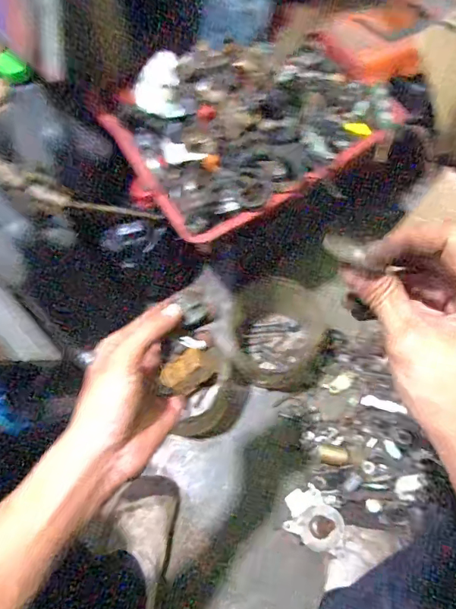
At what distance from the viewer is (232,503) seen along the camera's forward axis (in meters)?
0.692

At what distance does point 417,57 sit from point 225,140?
34.3 centimetres

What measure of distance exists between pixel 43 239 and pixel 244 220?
0.265m

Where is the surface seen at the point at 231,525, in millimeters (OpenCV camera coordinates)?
(5, 335, 682)

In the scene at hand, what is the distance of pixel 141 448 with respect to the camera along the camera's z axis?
32.4cm

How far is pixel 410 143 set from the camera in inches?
27.81

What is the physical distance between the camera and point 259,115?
53.7cm

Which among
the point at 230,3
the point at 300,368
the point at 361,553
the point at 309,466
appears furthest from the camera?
the point at 300,368

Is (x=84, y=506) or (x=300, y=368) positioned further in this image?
(x=300, y=368)

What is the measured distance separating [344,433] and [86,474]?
0.496 m

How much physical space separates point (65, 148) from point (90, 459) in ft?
1.374

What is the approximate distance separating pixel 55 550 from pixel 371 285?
0.259 m

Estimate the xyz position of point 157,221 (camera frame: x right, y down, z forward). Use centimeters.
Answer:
(-10.3, -12.0, 67.8)

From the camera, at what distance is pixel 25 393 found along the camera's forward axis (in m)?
0.562

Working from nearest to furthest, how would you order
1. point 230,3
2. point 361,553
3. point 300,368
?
point 230,3
point 361,553
point 300,368

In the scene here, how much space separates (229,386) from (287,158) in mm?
368

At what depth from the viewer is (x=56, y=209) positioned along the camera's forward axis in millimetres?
604

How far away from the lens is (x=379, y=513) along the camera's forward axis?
627 mm

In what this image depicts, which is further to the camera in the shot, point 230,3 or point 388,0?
point 388,0

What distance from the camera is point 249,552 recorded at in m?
0.669

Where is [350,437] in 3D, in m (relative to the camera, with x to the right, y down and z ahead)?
(0.188, 0.204, 0.699)

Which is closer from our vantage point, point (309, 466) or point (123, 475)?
point (123, 475)

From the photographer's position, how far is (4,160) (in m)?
0.567
